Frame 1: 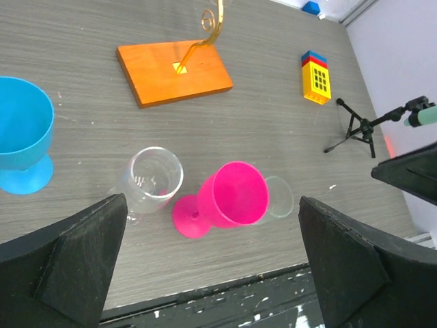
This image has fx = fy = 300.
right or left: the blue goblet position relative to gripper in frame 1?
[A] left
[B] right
[A] left

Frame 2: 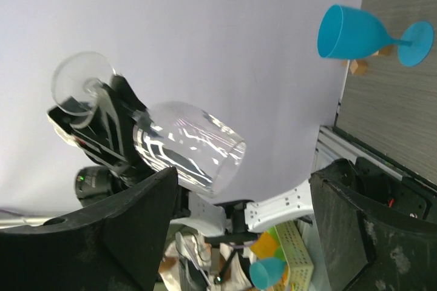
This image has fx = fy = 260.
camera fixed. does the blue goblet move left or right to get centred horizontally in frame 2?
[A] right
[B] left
[B] left

